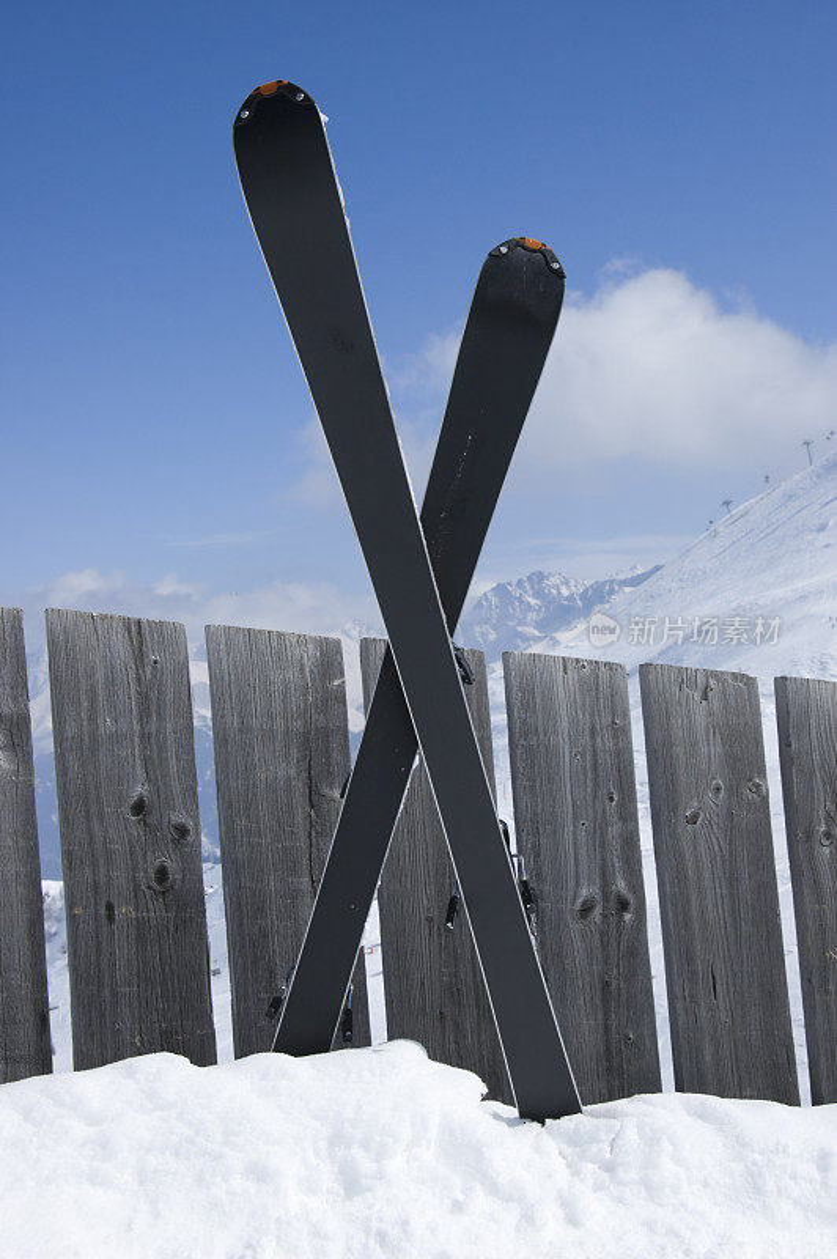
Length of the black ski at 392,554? Approx. 1.5 m.
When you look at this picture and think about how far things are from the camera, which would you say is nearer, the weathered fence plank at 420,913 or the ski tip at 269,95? The ski tip.
